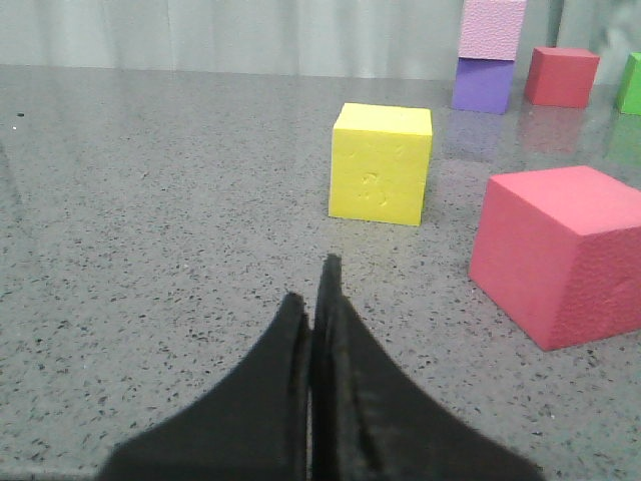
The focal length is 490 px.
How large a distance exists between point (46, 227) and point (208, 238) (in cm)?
10.0

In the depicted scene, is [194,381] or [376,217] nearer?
[194,381]

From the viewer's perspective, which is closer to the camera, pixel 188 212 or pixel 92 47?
pixel 188 212

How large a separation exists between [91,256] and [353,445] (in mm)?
248

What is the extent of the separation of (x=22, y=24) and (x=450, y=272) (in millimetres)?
726

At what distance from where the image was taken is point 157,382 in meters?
0.20

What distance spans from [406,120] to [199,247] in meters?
0.15

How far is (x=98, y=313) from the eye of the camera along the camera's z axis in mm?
233

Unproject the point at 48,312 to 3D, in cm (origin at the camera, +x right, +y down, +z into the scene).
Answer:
(-12.8, 4.4, 23.3)

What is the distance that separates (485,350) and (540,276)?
0.04m

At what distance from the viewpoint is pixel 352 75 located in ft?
2.39

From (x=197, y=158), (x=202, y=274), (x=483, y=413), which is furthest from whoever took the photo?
(x=197, y=158)

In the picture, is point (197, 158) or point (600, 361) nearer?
point (600, 361)

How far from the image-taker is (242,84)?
0.66 meters

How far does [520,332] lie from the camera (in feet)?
0.75

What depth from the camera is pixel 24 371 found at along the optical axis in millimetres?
200

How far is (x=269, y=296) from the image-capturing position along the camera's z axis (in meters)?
0.25

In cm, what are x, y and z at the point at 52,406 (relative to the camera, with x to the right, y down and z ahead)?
(-10.0, 7.0, 18.5)

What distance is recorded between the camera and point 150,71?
715 mm

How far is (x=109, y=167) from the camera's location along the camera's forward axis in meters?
0.39

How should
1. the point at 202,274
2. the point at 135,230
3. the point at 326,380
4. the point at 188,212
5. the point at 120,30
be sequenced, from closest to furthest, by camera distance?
the point at 326,380, the point at 202,274, the point at 135,230, the point at 188,212, the point at 120,30

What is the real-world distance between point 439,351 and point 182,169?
258mm

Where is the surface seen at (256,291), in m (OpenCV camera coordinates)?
(-0.033, 0.037, 0.251)
